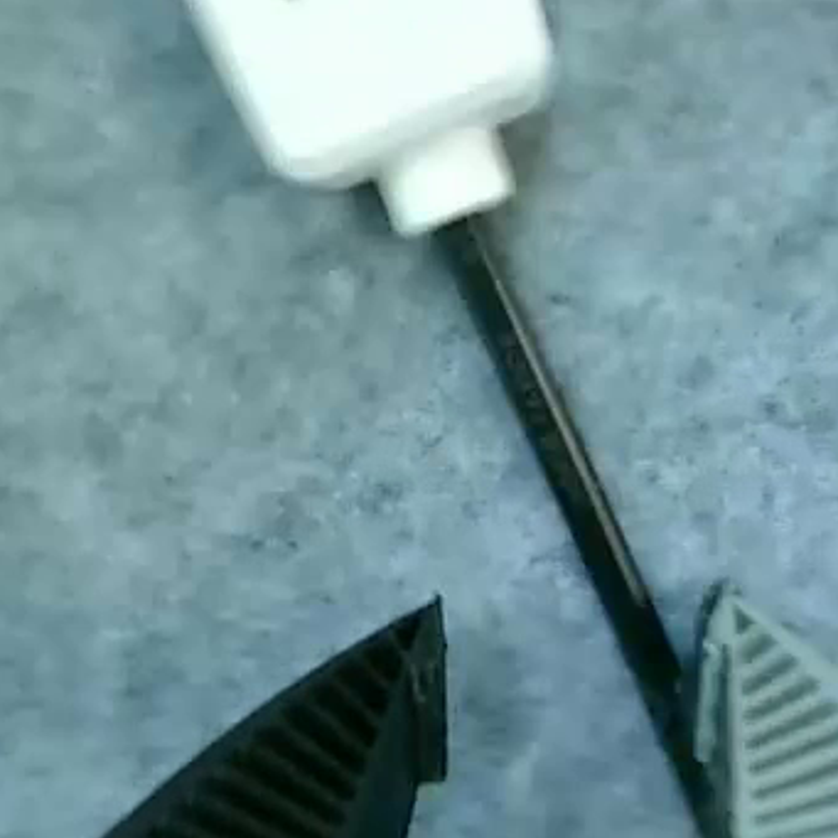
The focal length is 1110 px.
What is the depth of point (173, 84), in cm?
11.8
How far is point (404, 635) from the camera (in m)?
0.121
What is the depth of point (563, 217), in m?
0.113
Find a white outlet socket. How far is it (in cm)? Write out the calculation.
Location: (364, 33)
Endpoints: (215, 66), (551, 66)
Apparent size = 551 - 215 = 336 px
Physical size ≈ 2.9 cm
Depth = focal length · physical size / apparent size = 1110 · 2.9 / 336 = 9.6 cm
